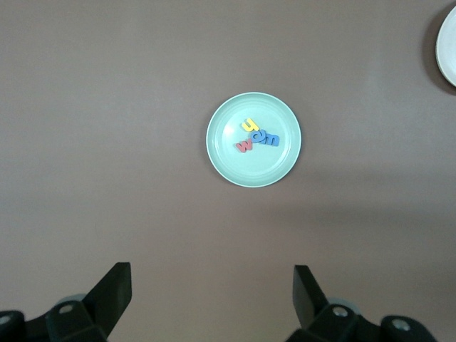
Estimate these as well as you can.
the green plate depth:
23.9 in
width (the green plate):
7.9 in
